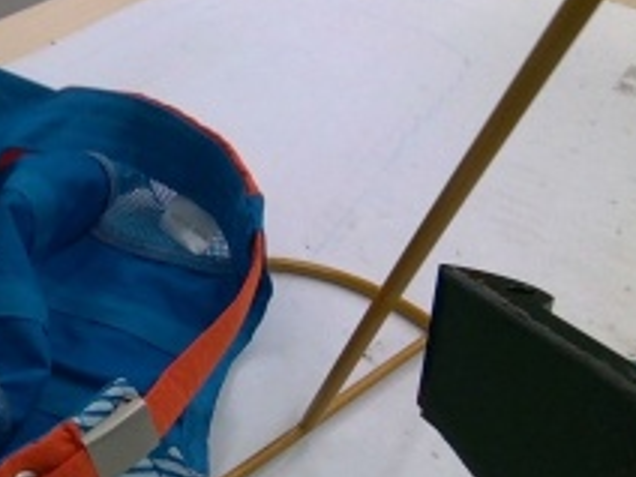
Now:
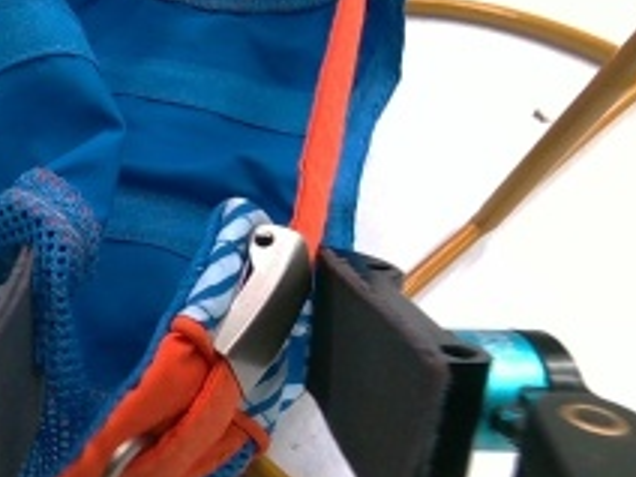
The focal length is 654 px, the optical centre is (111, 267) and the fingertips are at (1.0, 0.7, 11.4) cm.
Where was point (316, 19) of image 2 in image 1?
[210, 282]
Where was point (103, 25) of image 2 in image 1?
[72, 266]
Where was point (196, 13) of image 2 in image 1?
[134, 260]
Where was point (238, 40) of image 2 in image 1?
[157, 284]
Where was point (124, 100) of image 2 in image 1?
[74, 323]
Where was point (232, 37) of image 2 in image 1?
[153, 282]
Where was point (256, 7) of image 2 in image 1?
[172, 261]
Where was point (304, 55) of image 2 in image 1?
[197, 303]
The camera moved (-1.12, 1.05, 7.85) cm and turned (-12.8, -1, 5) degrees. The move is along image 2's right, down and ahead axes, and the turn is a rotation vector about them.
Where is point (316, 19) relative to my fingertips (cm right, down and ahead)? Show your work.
In image 1: (210, 282)
Lens distortion: small
Corrected for the turn = (210, 282) rotated by (12.8, 1, -5) degrees = (218, 125)
Parallax in y = 125 - 19 = 106 px
Pixels from centre = 125 - 267 = -142 px
Depth = (focal length × move down - pixels from centre × move ahead) / parallax = (654 × 1.05 - (-142) × 7.85) / 106 = (686.7 - (-1114.7)) / 106 = 1801.4 / 106 = 17.0 cm
Right of the camera = (x - centre x) × depth / focal length = (316 - 111) × 17.0 / 654 = 5.3 cm
Down from the camera = (y - centre y) × depth / focal length = (19 - 267) × 17.0 / 654 = -6.4 cm
From the fingertips = (right, down, depth) - fingertips = (5.3, -6.4, 17.0) - (1.0, 0.7, 11.4) = (4.3, -7.1, 5.6) cm
Would closing now pinch that exact spot? no
